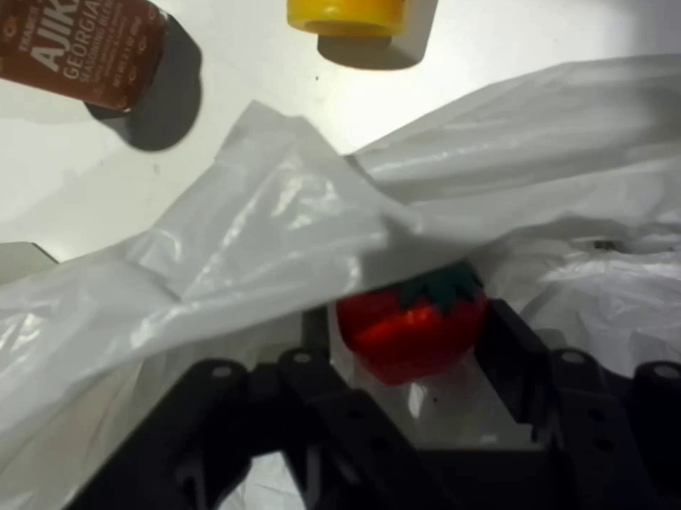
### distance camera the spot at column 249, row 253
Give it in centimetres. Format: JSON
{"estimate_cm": 9.8}

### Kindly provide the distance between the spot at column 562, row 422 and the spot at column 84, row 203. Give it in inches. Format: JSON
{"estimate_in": 8.1}

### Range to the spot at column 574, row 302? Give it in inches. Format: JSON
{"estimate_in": 6.5}

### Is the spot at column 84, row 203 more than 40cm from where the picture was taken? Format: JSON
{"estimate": false}

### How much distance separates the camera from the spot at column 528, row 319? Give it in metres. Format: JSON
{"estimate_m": 0.169}

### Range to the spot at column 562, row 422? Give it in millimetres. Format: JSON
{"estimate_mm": 95}

